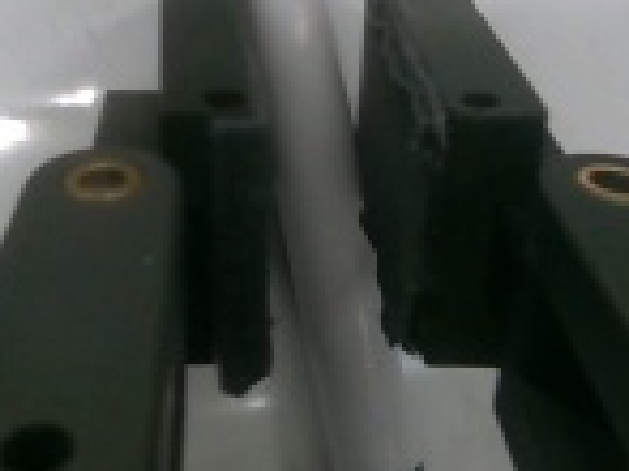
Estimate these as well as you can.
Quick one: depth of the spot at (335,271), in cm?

About 9.8 cm

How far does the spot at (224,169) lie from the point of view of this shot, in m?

About 0.078 m

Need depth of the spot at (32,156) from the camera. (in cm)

About 10.4 cm

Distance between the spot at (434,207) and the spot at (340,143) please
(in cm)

About 2.0 cm

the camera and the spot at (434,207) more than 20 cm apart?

No

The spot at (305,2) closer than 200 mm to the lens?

Yes

